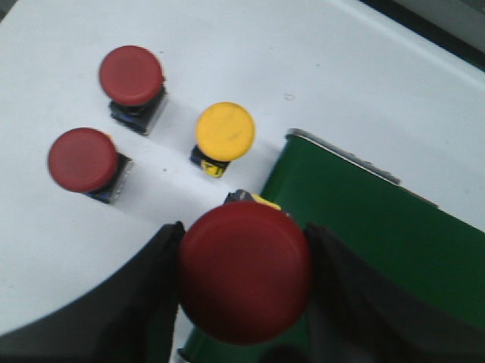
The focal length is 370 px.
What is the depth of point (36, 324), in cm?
6.7
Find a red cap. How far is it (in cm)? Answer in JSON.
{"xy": [132, 79], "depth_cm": 22.8}
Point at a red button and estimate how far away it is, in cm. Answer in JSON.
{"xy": [245, 268], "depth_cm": 10.4}
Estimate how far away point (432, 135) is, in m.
0.34
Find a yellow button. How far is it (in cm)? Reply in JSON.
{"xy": [224, 132], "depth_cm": 23.2}
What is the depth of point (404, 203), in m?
0.25
